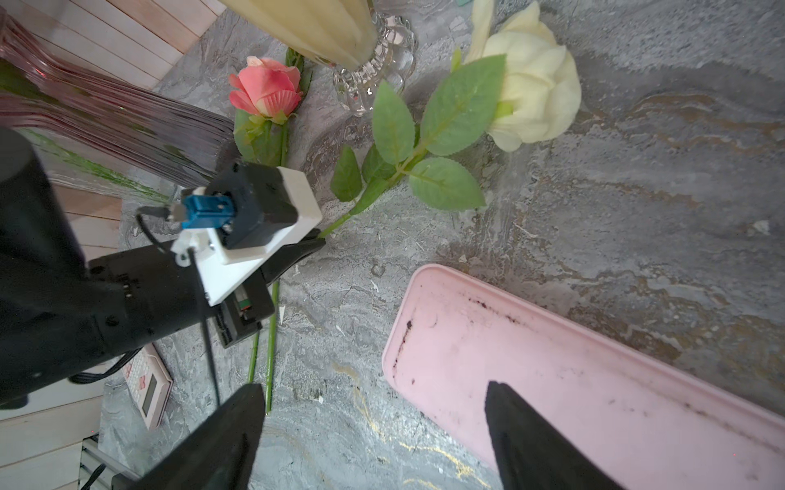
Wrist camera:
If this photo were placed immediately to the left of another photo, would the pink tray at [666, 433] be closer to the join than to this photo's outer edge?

Yes

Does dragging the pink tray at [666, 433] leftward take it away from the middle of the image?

No

